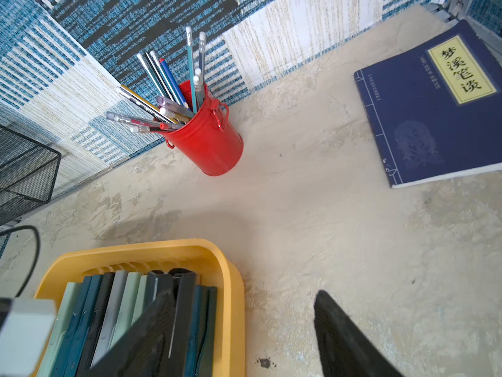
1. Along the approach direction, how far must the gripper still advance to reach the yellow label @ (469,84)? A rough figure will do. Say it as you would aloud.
Twenty centimetres
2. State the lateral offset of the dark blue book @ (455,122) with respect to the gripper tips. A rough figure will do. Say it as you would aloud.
Right: twenty-three centimetres
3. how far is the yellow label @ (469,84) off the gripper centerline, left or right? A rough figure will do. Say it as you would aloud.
Right: twenty-six centimetres
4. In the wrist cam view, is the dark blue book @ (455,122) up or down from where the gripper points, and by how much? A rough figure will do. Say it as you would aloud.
Up: four centimetres
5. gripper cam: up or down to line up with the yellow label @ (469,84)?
Up
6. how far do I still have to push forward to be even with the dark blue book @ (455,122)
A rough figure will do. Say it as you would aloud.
Eighteen centimetres
